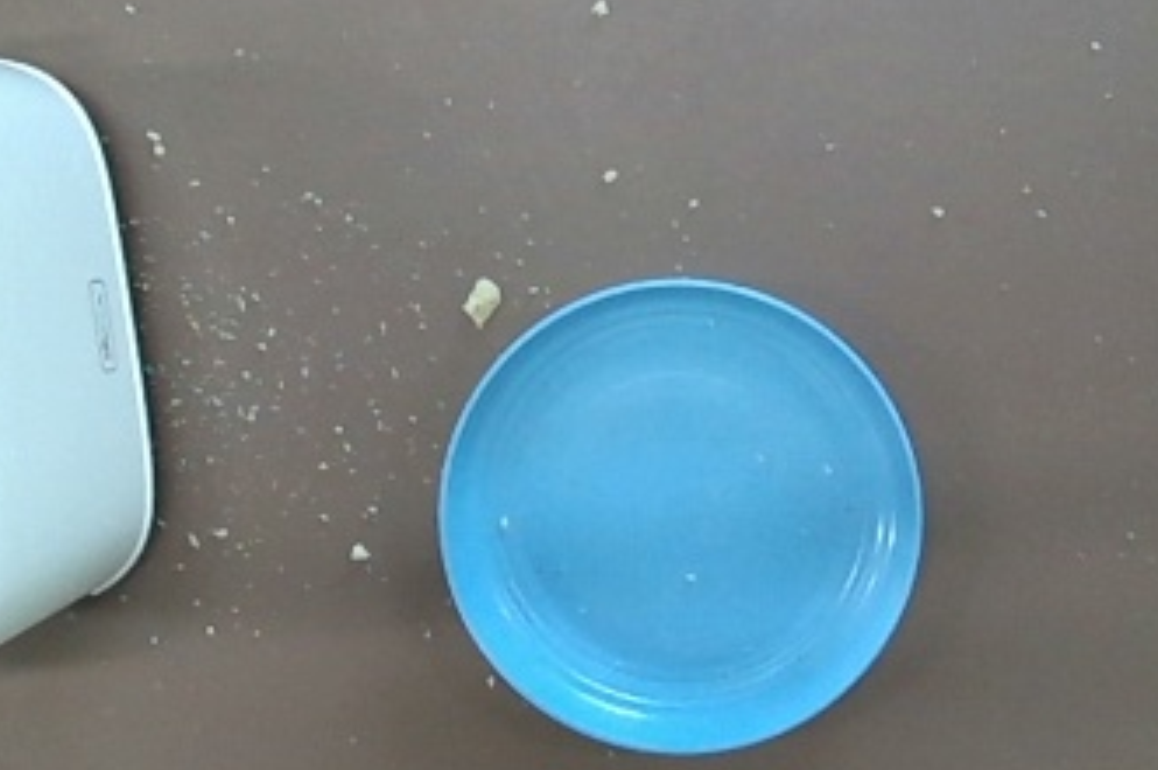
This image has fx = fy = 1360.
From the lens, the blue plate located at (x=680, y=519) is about 57.3 centimeters away.
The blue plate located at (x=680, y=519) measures 19.6 centimeters across.
